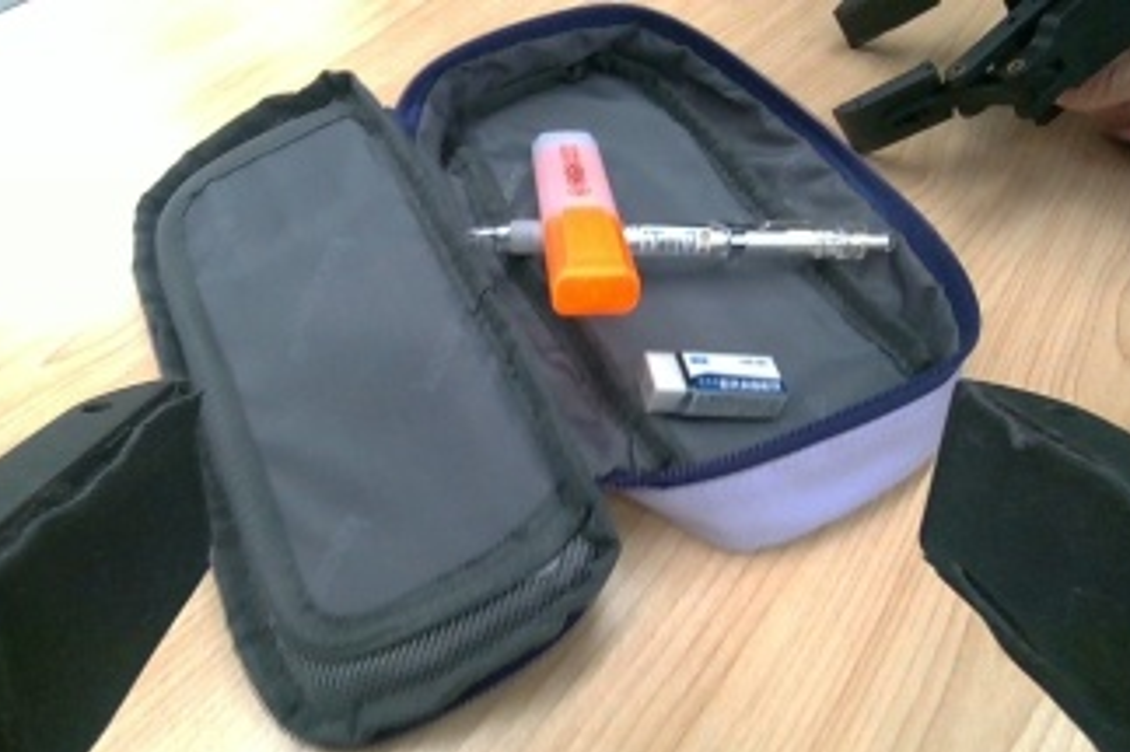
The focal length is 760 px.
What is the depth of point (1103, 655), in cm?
7.0
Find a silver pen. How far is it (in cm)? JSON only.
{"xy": [659, 239], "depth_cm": 26.0}
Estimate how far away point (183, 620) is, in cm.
21.0
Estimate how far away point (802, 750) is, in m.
0.195
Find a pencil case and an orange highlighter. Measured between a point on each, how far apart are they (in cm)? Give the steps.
Pencil case: at (428, 424), depth: about 21.4 cm
Orange highlighter: at (585, 253), depth: about 21.2 cm
Offset in the image plane: about 6.5 cm
Depth offset = 21.4 - 21.2 = 0.2 cm
Straight-line distance = sqrt(offset in the image plane^2 + depth offset^2) = sqrt(6.5^2 + 0.2^2) = 6.5 cm
